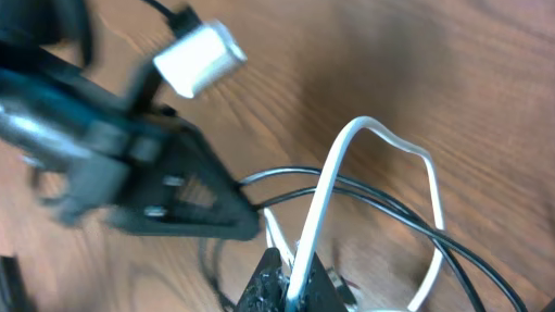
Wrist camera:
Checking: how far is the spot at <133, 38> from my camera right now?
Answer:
25.5 inches
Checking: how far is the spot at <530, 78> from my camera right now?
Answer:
11.2 inches
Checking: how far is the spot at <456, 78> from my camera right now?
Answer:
12.5 inches
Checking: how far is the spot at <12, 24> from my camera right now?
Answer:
6.8 inches
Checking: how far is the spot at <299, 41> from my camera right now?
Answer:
17.0 inches
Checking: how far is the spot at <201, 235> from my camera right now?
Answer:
8.6 inches
